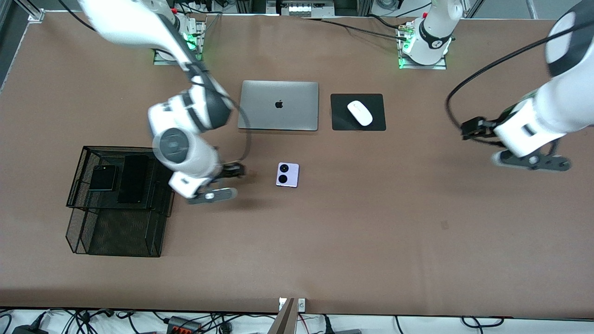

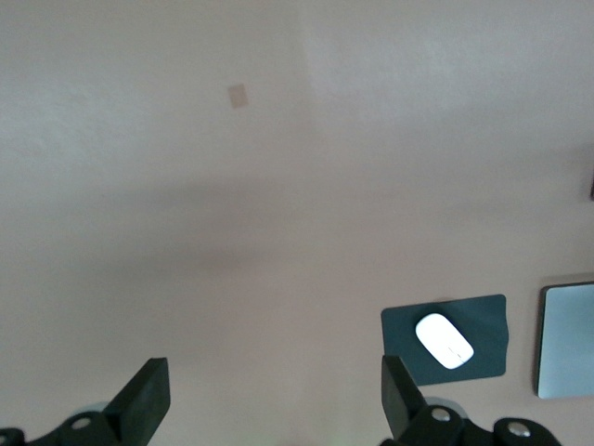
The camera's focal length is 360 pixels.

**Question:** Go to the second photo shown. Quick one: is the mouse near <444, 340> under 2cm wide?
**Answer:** No.

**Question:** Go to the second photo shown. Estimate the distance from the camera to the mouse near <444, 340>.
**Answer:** Roughly 57.6cm from the viewpoint.

